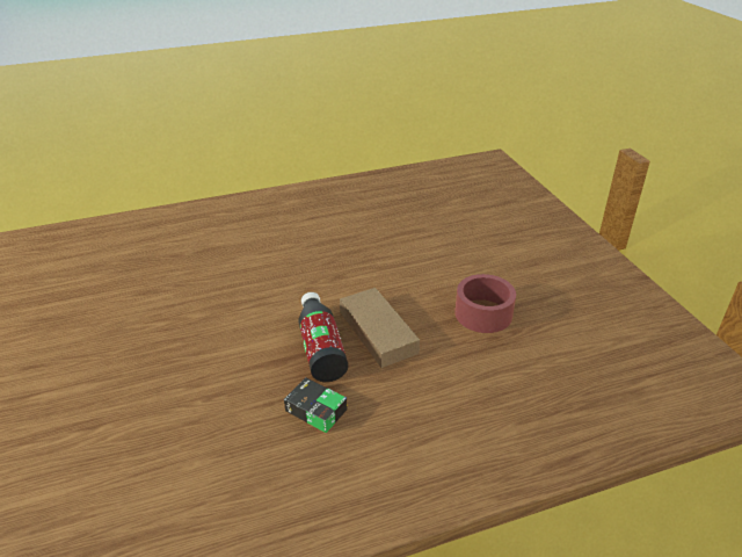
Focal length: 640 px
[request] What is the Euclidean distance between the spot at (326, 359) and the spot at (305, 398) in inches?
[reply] 2.6 inches
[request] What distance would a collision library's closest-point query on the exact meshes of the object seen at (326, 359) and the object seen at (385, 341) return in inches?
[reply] 1.0 inches
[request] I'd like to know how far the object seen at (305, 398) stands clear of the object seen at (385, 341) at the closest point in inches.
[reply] 3.8 inches
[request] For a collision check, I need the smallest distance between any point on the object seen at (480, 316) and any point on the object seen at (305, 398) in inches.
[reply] 10.1 inches
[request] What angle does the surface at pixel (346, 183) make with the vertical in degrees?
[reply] 90 degrees
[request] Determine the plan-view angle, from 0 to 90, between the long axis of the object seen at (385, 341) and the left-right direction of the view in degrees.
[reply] 63 degrees
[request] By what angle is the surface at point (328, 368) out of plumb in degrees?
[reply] 0 degrees
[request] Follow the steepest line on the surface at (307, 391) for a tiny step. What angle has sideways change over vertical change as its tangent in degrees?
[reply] 90 degrees
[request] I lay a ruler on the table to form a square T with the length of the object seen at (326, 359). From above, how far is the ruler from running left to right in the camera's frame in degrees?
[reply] 14 degrees
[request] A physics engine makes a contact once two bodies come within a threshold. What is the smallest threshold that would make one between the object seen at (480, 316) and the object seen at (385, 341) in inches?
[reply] 3.8 inches
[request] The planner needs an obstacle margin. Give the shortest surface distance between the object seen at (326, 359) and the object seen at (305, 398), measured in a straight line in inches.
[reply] 0.4 inches
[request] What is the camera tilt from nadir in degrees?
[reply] 53 degrees
